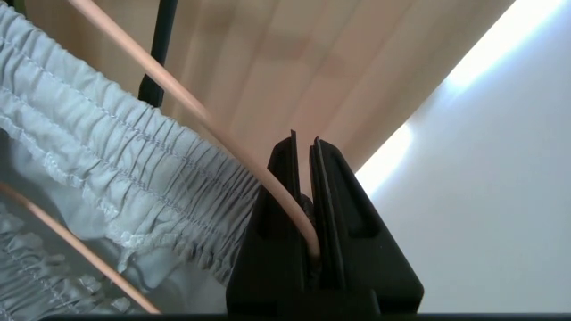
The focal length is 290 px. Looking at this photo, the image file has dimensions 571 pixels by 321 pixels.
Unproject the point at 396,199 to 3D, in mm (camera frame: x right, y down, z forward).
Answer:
(332, 116, 867)

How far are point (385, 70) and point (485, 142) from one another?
0.955ft

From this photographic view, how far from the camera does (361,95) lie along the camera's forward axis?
80.5 centimetres

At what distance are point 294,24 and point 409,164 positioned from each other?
502 millimetres

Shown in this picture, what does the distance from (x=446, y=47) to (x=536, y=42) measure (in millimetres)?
162

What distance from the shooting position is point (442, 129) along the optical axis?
2.493 feet

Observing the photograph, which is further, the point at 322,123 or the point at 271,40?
the point at 322,123

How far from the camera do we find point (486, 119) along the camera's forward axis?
2.219ft

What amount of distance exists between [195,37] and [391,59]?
462 mm

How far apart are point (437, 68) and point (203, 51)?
565mm

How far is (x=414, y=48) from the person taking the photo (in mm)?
692

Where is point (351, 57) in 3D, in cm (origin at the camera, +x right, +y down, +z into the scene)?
(16.5, -25.4, 71.8)

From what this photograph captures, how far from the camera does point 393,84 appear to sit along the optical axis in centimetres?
77.3

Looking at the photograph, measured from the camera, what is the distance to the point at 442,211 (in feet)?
2.496

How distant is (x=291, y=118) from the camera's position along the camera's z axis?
2.748 feet

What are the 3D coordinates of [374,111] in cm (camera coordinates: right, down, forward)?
(25.8, -14.1, 84.5)

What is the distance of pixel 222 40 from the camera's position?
61.2 cm

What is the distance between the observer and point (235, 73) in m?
0.685

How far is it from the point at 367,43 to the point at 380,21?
5.3 cm

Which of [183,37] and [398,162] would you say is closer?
[183,37]
